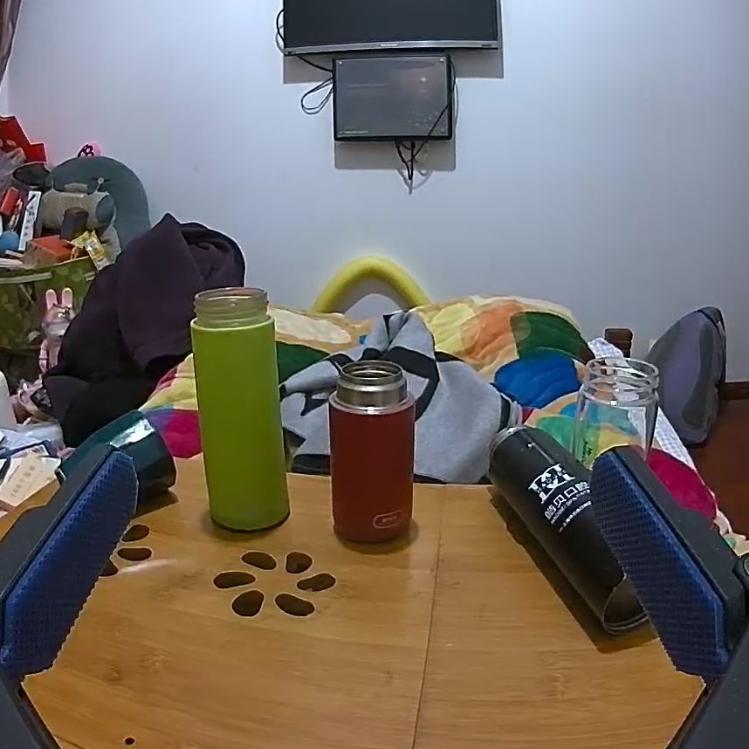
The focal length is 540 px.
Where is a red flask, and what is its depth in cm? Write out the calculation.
Pixel: (373, 405)
Edge pixels: (330, 451), (413, 451)
Span in the image = 413 - 330 = 83 px
Physical span ≈ 5.8 cm
Depth = focal length · physical span / span in the image = 540 · 5.8 / 83 = 37.7 cm
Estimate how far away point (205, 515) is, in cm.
40.6
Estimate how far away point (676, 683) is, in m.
0.20
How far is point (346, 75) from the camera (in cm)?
172.7
